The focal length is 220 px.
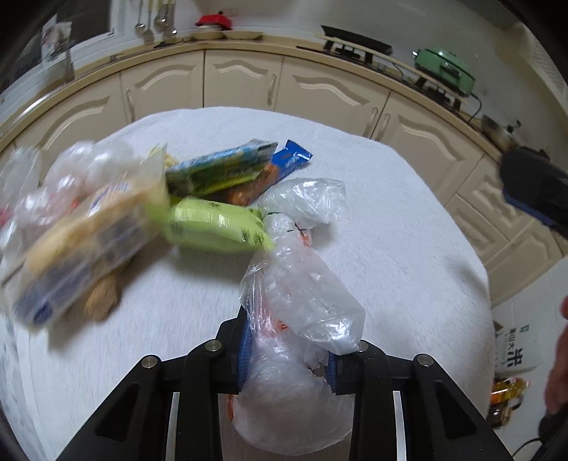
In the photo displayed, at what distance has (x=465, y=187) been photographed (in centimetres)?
67.3

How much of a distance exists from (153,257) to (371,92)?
832 millimetres

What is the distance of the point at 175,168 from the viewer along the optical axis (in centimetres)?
13.1

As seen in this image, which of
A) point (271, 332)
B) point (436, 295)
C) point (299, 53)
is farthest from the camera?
point (299, 53)

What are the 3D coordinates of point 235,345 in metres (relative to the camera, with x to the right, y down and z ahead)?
(-0.019, 0.039, 0.080)

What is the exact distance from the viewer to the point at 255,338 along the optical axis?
3.60 inches

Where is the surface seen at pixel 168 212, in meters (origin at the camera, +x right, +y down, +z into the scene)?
(-0.070, -0.018, 0.122)

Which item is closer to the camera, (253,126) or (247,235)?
(247,235)

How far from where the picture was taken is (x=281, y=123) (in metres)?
0.310

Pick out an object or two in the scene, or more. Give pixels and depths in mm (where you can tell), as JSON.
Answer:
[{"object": "blue wrapper", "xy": [291, 160], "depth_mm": 234}, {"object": "knotted clear plastic bag", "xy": [302, 294]}, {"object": "blurred yellow-and-blue package", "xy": [82, 241]}, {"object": "green packet", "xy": [213, 227], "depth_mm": 123}, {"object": "white-towelled bench", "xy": [391, 213], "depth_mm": 228}]

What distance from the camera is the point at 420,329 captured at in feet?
0.502

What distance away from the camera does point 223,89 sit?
88.3 centimetres

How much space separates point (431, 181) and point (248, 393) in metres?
0.955

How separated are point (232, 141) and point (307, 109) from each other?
0.702 meters

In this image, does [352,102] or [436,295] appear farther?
[352,102]

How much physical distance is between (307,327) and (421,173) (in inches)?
36.05

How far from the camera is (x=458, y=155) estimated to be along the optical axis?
0.613 metres

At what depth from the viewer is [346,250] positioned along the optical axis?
19.1 cm
